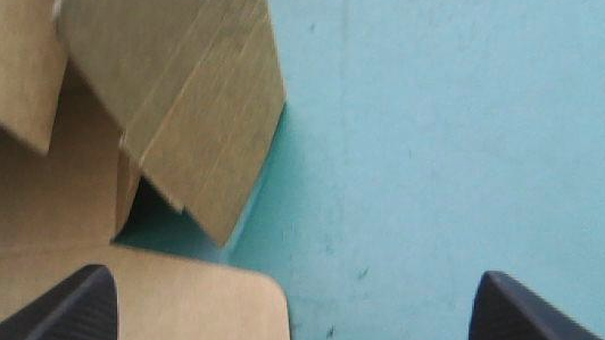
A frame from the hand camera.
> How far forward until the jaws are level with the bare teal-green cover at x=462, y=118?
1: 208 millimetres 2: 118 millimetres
1
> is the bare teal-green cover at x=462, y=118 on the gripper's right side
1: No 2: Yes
2
